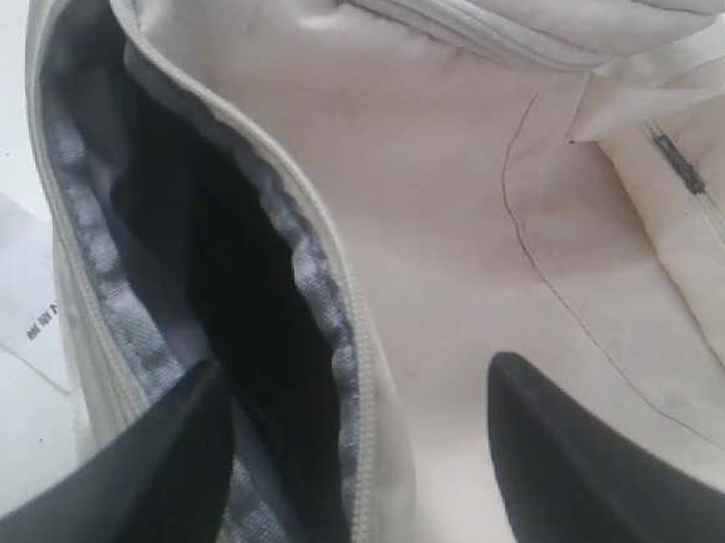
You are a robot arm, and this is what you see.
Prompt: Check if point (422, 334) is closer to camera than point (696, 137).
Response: Yes.

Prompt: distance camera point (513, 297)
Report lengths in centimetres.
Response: Around 31.4 cm.

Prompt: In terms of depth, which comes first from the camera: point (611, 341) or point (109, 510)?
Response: Point (109, 510).

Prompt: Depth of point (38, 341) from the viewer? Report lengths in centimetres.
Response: Around 30.6 cm.

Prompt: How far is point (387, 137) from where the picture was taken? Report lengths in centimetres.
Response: Around 28.3 cm.

